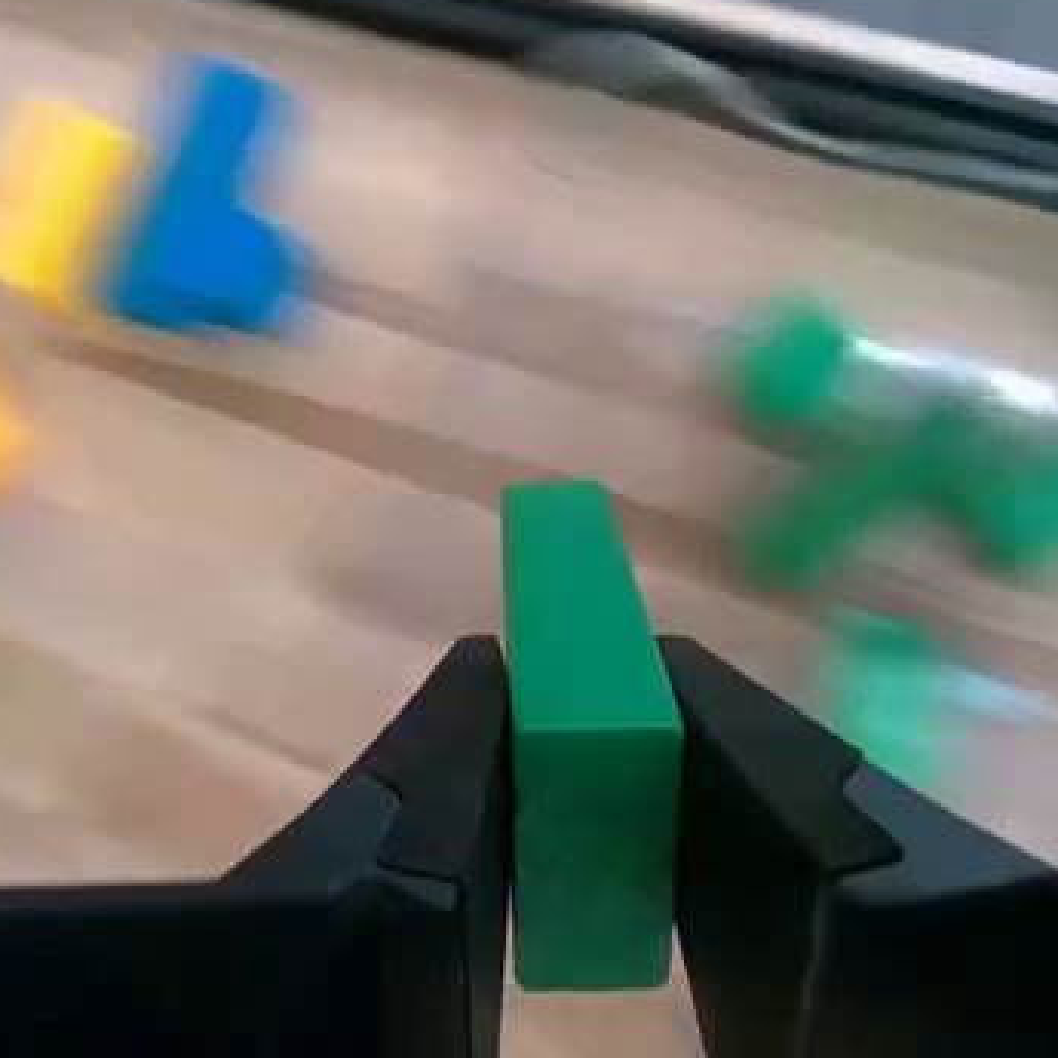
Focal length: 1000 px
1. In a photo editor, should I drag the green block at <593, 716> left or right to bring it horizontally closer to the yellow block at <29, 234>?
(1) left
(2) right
(1) left
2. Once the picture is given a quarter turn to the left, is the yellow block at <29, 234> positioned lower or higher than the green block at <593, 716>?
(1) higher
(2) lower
(2) lower
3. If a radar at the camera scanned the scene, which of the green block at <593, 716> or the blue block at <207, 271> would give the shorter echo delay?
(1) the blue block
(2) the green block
(2) the green block
